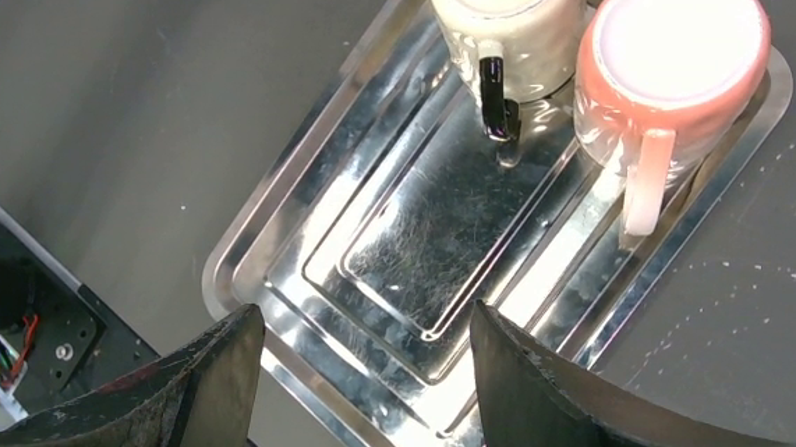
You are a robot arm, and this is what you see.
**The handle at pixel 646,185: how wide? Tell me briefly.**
Somewhere near 1.8 cm.

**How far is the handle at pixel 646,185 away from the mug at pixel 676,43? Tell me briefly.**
6.8 cm

